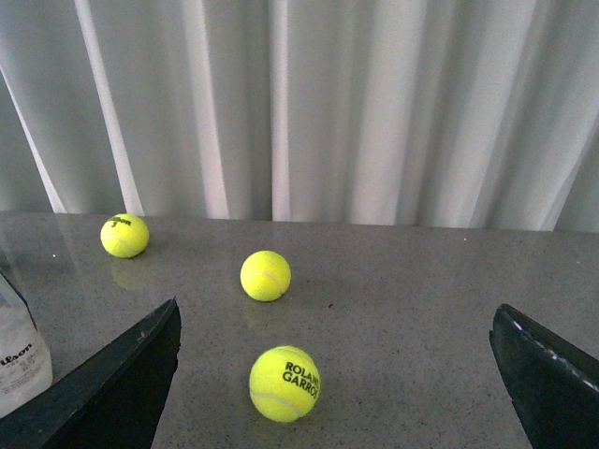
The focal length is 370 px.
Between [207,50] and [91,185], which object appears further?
[91,185]

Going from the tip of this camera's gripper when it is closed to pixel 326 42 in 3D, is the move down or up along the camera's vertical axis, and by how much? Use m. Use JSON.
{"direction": "up", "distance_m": 0.309}

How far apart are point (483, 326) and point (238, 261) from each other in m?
0.36

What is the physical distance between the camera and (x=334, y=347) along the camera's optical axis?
438 mm

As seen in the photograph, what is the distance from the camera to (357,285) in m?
0.54

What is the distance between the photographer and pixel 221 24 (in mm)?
548

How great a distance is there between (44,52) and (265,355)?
0.63 meters

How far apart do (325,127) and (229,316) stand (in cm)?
35.6

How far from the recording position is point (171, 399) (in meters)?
0.37

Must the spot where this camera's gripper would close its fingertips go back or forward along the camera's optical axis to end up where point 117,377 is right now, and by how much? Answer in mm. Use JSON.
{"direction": "back", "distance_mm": 29}

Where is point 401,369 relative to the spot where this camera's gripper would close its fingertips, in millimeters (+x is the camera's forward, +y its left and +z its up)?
(311, -105, -133)

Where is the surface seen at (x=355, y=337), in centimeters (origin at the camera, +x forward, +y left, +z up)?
(45.2, -6.7, -13.1)

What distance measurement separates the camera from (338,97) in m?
0.62

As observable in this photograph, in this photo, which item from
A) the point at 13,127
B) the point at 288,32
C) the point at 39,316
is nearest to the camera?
the point at 39,316

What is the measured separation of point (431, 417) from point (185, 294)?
0.34 metres

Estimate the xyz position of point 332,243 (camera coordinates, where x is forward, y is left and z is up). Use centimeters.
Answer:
(63.8, -5.6, -2.5)

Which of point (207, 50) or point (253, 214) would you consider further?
point (253, 214)

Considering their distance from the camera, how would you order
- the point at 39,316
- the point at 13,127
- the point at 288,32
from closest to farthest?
1. the point at 39,316
2. the point at 288,32
3. the point at 13,127

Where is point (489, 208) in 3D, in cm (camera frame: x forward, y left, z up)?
(72.0, -36.9, 4.1)

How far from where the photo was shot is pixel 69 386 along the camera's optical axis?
0.221 ft

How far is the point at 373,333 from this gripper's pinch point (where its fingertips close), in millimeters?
383

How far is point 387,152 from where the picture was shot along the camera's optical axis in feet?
2.13

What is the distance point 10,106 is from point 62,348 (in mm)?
485

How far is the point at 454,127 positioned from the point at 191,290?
0.51 meters

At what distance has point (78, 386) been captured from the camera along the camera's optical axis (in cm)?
6.7

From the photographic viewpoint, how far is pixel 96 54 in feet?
1.88
